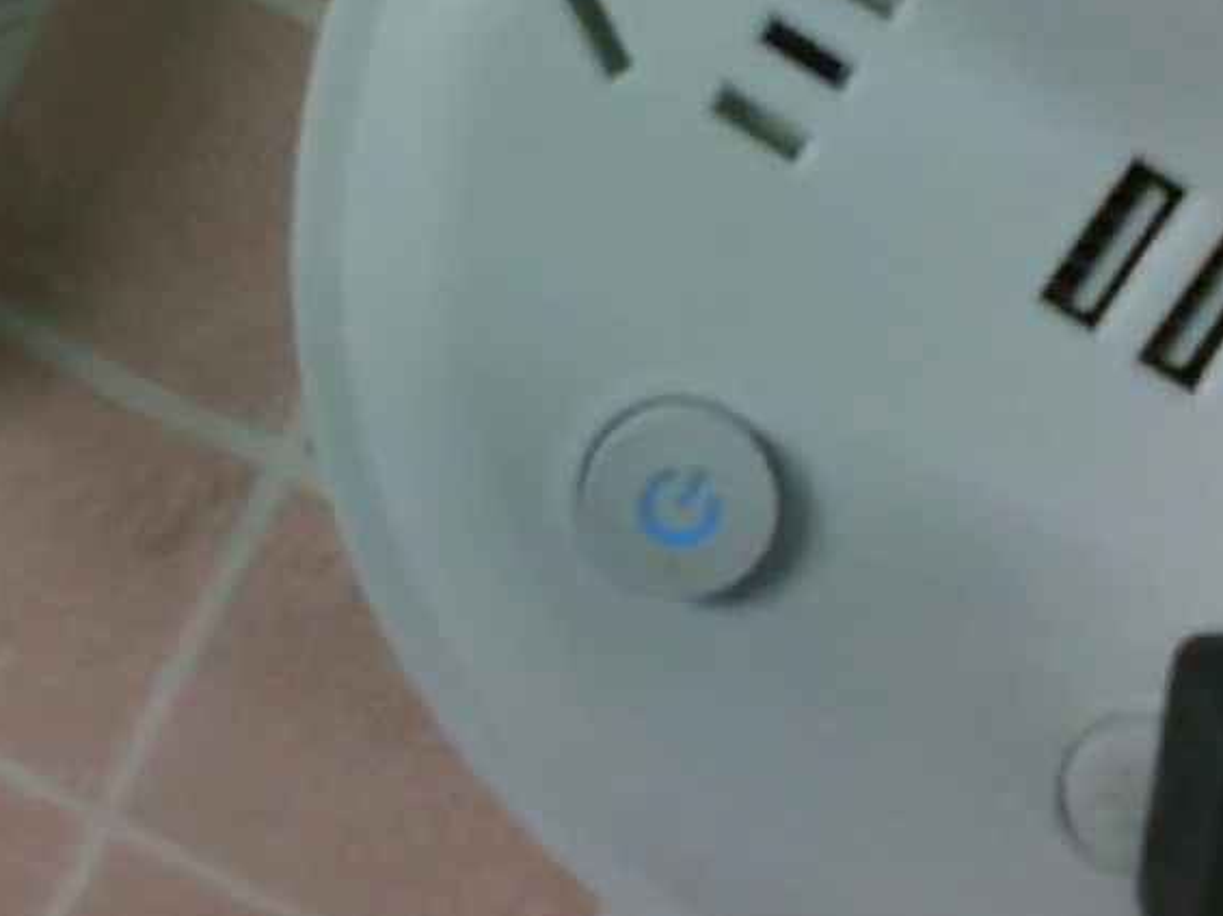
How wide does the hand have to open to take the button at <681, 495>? 0.6 inches.
